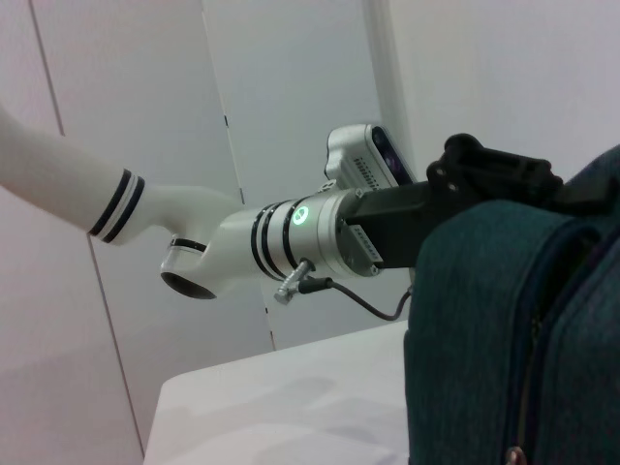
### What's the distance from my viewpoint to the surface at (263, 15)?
Roughly 54.1 inches.

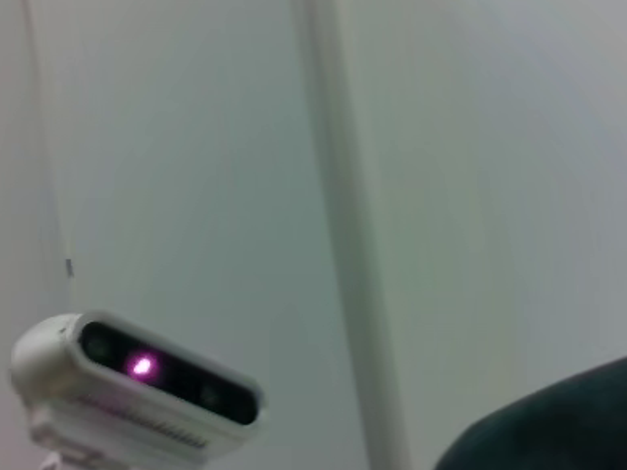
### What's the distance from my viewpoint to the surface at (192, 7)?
Roughly 54.4 inches.

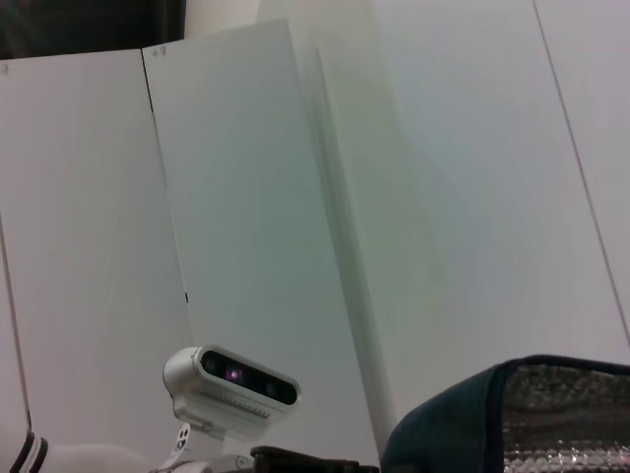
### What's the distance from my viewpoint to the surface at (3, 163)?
Roughly 54.8 inches.

